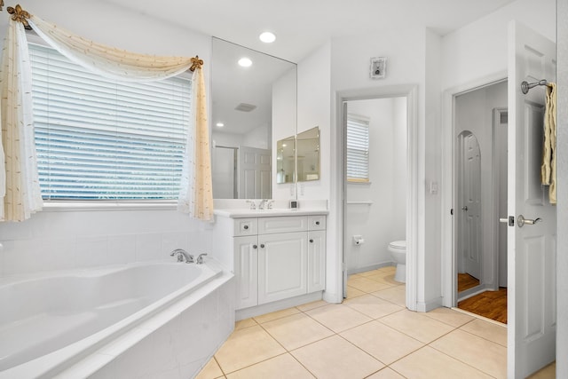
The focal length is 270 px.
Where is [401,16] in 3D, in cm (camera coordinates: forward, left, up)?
(227, -101, 148)

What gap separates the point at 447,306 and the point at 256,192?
2126 mm

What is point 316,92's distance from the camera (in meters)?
2.78

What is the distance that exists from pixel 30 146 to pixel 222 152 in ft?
4.53

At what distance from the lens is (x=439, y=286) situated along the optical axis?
8.05 feet

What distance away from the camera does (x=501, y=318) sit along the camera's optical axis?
2.22 meters

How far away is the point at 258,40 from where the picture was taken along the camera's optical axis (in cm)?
262

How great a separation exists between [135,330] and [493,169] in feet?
11.6

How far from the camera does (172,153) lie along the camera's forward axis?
244 cm

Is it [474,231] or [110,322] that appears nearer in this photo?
[110,322]

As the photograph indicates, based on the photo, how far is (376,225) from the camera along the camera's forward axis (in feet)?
11.9

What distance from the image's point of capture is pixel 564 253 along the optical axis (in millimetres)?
876

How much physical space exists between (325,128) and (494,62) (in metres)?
1.45

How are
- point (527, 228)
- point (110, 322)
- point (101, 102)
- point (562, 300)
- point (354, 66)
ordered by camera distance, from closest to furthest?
point (562, 300) < point (527, 228) < point (110, 322) < point (101, 102) < point (354, 66)

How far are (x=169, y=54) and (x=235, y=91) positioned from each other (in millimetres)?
676

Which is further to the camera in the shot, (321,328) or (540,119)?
(321,328)

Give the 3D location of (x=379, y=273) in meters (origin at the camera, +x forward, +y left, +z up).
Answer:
(3.45, -1.24, -1.10)

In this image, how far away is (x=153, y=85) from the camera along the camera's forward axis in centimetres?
236

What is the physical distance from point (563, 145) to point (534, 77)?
96cm

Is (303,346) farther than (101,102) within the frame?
No

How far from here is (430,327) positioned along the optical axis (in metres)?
2.05

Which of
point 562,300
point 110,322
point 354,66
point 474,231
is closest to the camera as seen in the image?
point 562,300

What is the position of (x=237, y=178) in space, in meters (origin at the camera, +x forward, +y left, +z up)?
(2.73, 0.48, 0.11)
